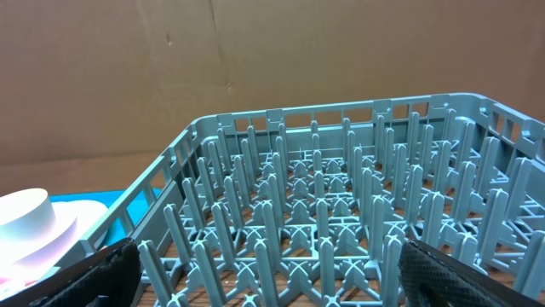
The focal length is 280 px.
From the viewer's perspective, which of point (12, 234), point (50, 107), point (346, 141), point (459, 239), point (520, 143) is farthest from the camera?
point (50, 107)

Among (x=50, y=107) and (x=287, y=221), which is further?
(x=50, y=107)

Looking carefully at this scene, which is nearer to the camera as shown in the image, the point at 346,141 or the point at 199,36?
the point at 346,141

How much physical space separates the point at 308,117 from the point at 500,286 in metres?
0.51

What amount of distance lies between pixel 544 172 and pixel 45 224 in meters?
0.58

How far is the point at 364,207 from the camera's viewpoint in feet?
1.07

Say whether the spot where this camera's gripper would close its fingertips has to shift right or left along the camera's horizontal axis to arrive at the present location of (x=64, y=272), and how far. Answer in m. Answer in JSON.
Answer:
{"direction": "left", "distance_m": 0.050}

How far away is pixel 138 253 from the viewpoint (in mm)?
95

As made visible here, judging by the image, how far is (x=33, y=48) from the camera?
582 mm

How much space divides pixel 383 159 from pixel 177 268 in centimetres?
33.7

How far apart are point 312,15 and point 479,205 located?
41.0 centimetres

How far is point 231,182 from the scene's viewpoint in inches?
13.19

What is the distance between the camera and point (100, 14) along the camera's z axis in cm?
54.3

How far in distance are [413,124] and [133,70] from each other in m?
0.56

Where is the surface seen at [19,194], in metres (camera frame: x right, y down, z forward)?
(-0.320, 0.053, 0.349)

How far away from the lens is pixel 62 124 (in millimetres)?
652

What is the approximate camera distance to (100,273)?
0.07 m

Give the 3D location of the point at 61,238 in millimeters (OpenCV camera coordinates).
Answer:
(-253, 104, 332)

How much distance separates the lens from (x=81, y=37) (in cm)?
56.5

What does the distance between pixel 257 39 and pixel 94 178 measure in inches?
17.70

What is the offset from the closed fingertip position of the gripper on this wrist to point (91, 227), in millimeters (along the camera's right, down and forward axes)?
(-167, 35, 162)

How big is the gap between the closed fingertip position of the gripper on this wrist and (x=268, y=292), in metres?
0.17

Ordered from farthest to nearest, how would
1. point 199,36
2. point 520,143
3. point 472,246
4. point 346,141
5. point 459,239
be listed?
point 199,36, point 346,141, point 520,143, point 459,239, point 472,246

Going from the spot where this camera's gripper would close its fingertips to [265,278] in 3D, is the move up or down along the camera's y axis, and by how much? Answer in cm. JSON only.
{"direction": "down", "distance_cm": 7.3}

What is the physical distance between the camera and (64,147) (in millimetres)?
679

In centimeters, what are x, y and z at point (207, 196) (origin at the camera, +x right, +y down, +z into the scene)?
(-9.3, 6.6, 41.2)

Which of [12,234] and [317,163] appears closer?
[12,234]
